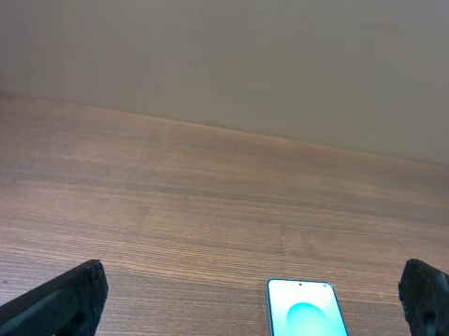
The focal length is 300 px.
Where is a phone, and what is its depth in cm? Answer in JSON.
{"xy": [304, 308], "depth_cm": 28.2}
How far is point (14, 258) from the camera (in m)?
0.273
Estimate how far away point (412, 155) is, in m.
0.661
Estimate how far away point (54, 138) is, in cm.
45.9
